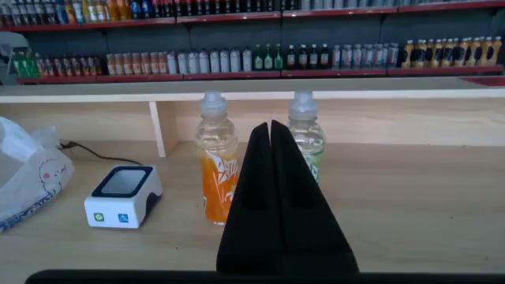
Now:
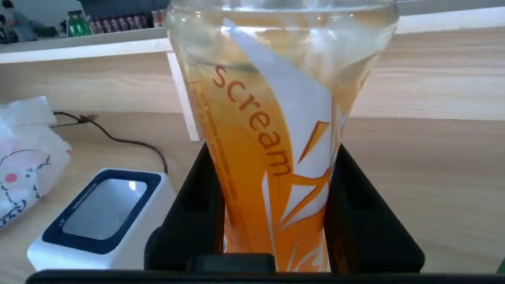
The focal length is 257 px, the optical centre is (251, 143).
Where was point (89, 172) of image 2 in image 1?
[89, 176]
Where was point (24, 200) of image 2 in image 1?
[54, 190]
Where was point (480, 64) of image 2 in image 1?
[319, 113]
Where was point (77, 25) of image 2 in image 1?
[23, 61]
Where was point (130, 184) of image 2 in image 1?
[135, 171]
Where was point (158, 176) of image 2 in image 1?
[151, 167]
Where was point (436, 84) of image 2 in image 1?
hidden
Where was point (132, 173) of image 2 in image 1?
[135, 166]
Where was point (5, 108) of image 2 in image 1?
[31, 134]
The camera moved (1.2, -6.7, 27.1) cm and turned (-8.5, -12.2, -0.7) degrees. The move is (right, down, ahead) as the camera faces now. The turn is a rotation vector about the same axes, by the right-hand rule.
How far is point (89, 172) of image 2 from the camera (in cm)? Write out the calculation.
Same point in image 1: (89, 176)
Lens distortion: small
Corrected for the turn = (89, 176) rotated by (8.5, 12.2, 0.7) degrees = (158, 135)
Shift in x = 158 − 89 = 69 px
Pixels from centre = 158 − 251 = -93 px
Depth = (focal length × move right − pixels from centre × move ahead) ÷ shift = (257 × 1.2 − (-93) × 27.1) ÷ 69 = (308.4 − (-2520.3)) ÷ 69 = 2828.7 ÷ 69 = 41.0 cm
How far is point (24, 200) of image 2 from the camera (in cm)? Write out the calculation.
Same point in image 1: (54, 190)
Lens distortion: small
Corrected for the turn = (54, 190) rotated by (8.5, 12.2, 0.7) degrees = (131, 146)
Shift in x = 131 − 24 = 107 px
Pixels from centre = 131 − 251 = -120 px
Depth = (focal length × move right − pixels from centre × move ahead) ÷ shift = (257 × 1.2 − (-120) × 27.1) ÷ 107 = (308.4 − (-3252)) ÷ 107 = 3560.4 ÷ 107 = 33.3 cm
